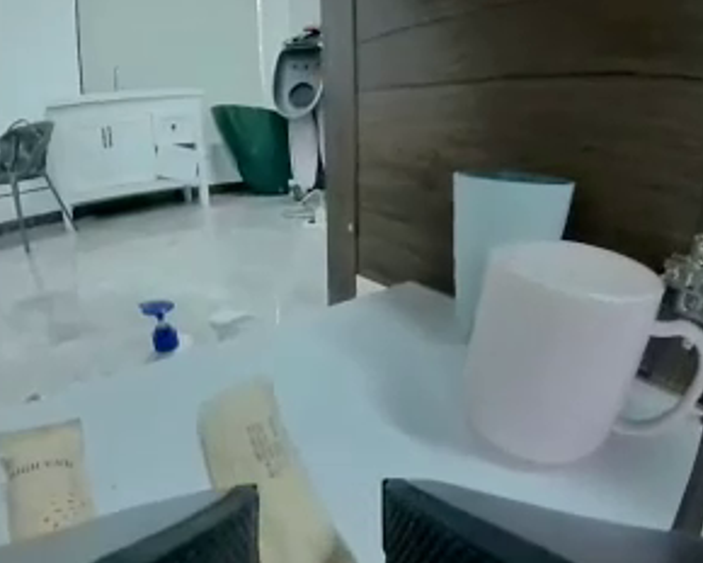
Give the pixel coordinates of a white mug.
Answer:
(568, 345)

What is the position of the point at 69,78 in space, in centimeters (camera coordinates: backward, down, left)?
(-198.3, -147.1, 194.5)

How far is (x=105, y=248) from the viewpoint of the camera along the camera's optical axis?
145.2 cm

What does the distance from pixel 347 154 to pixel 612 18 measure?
0.313 m

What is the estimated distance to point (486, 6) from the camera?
25.9 cm

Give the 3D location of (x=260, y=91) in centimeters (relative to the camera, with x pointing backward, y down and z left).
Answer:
(-309.6, -175.3, 80.4)

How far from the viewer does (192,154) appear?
230.3cm

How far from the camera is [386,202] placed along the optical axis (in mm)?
414

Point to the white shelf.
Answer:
(386, 387)

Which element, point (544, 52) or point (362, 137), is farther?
point (362, 137)

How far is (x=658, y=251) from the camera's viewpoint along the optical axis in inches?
8.21

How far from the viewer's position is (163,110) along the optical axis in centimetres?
208.4

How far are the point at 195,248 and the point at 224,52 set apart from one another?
2.315 metres

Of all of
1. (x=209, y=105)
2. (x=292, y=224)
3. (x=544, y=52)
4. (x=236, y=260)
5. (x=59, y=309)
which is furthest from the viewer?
(x=209, y=105)

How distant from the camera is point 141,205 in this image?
2483mm

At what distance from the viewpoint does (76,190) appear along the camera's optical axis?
1877mm

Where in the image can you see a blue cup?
(512, 217)

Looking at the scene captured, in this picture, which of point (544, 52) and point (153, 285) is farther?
point (153, 285)

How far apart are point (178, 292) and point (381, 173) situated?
804mm

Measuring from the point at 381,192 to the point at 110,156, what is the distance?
2.269 meters
